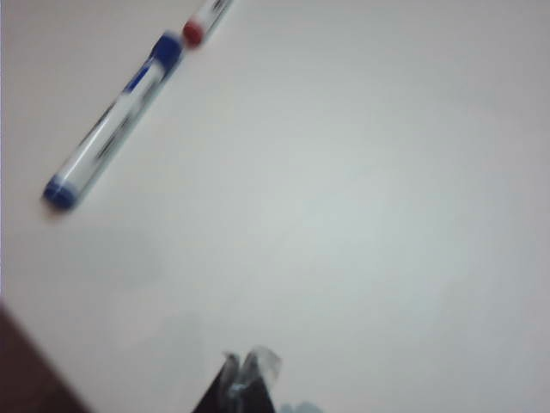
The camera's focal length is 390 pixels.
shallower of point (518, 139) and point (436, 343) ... Point (436, 343).
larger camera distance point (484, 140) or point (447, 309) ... Point (484, 140).
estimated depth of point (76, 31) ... 328 mm.
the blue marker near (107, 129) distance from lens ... 232 mm.
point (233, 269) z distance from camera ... 177 mm.
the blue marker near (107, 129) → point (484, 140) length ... 210 mm.
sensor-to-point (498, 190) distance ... 185 mm.
